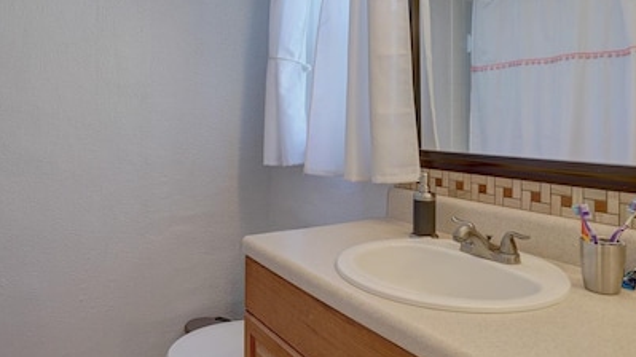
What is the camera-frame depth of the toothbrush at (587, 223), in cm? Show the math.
Edge pixels: (580, 203), (592, 242)
Physical size parallel to the image plane ~ 7.9 cm
Apparent size = sqrt((592 - 580)**2 + (242 - 203)**2) = 41 px
Focal length ~ 460 px
Depth = focal length * physical size / apparent size = 460 * 7.9 / 41 = 88.6 cm
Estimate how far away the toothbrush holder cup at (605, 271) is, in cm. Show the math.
Edge pixels: (603, 240), (603, 295)
Physical size parallel to the image plane ~ 10.2 cm
Apparent size = 295 - 240 = 55 px
Depth = focal length * physical size / apparent size = 460 * 10.2 / 55 = 85.3 cm
